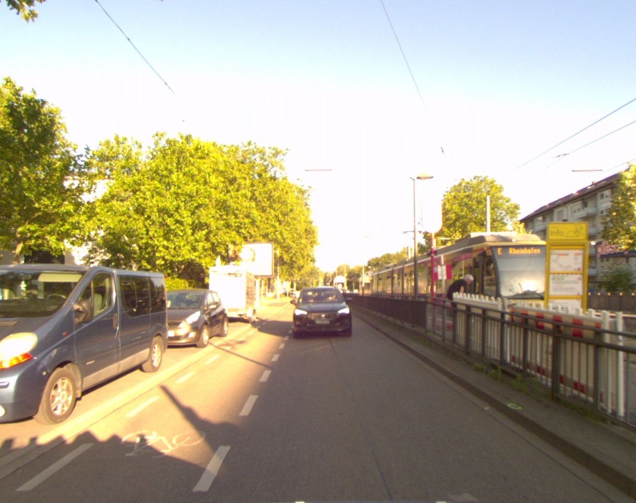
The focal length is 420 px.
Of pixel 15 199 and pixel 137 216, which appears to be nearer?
pixel 15 199

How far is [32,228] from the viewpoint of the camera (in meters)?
13.3

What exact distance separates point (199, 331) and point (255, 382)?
3.76 metres

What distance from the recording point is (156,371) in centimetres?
771

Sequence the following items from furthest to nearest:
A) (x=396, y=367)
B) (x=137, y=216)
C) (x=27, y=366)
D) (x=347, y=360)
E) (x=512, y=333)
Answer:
(x=137, y=216) → (x=347, y=360) → (x=396, y=367) → (x=512, y=333) → (x=27, y=366)

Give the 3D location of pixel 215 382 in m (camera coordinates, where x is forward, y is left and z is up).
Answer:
(7.44, 1.93, -2.43)

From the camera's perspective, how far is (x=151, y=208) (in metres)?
27.7

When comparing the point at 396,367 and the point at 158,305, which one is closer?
the point at 158,305

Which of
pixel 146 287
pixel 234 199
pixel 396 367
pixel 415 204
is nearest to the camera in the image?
pixel 146 287

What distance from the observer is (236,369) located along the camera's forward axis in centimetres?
868

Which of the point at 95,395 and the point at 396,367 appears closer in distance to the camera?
the point at 95,395

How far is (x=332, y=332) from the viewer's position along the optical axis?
13.1m

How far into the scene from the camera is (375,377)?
7764 millimetres

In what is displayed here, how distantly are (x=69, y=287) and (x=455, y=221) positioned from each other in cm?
5793

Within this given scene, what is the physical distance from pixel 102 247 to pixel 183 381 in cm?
2734

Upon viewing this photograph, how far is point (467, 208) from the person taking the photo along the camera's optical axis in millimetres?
55055

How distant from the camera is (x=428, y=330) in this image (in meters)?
10.4

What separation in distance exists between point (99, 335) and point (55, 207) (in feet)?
31.8

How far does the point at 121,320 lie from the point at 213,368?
3.19m

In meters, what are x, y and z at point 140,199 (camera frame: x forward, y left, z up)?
(27.84, 11.91, 3.40)

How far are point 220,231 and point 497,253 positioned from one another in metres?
21.9

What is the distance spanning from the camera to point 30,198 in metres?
12.7

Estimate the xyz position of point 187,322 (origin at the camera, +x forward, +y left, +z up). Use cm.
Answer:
(1058, 342, -187)
